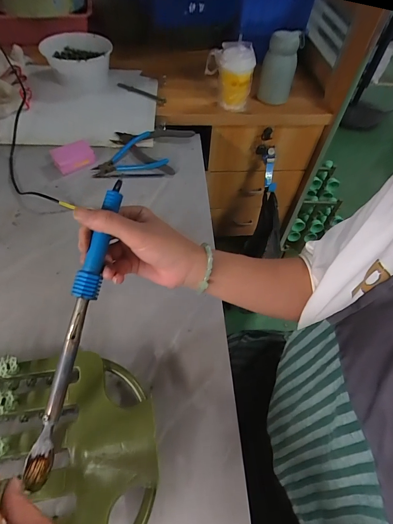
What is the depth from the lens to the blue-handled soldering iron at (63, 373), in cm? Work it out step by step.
Edge pixels: (114, 184), (32, 492)
Physical size parallel to the image plane ≈ 30.8 cm
Size in the image = √((114 − 32)² + (492 − 184)²) = 319 px
Focal length ≈ 300 px
Distance from the camera = focal length × physical size ÷ size in the image = 300 × 30.8 ÷ 319 = 29.0 cm
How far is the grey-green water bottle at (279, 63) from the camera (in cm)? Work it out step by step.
Edge pixels: (288, 30), (269, 104)
Physical size parallel to the image plane ≈ 18.4 cm
Size in the image = √((288 − 269)² + (104 − 30)²) = 76 px
Distance from the camera = focal length × physical size ÷ size in the image = 300 × 18.4 ÷ 76 = 72.6 cm
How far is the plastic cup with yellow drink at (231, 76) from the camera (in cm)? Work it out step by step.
Edge pixels: (230, 41), (230, 110)
Physical size parallel to the image plane ≈ 16.6 cm
Size in the image = 110 − 41 = 69 px
Distance from the camera = focal length × physical size ÷ size in the image = 300 × 16.6 ÷ 69 = 72.2 cm
